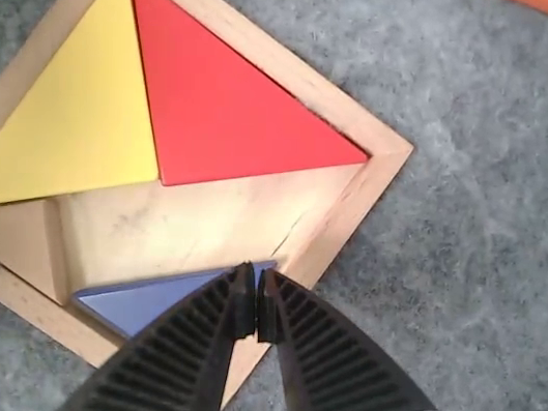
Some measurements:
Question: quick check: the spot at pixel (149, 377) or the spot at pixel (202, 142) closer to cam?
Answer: spot at pixel (149, 377)

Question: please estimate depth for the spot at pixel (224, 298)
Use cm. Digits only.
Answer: 11.8

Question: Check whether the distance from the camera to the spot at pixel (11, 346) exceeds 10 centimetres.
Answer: Yes

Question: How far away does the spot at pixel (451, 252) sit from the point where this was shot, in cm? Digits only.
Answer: 17.1

